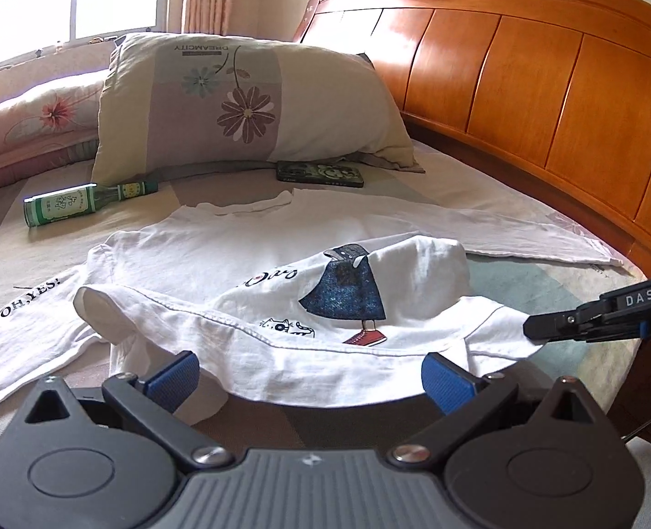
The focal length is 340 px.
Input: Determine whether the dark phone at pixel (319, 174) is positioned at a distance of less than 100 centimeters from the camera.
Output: Yes
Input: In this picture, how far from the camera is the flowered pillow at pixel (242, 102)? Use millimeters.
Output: 558 millimeters
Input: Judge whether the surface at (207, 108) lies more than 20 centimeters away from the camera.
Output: Yes
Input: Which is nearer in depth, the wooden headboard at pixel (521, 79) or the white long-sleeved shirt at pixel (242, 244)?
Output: The white long-sleeved shirt
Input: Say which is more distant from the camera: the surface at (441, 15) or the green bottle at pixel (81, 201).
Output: The surface at (441, 15)
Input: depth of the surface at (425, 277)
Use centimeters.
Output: 28.4 centimeters
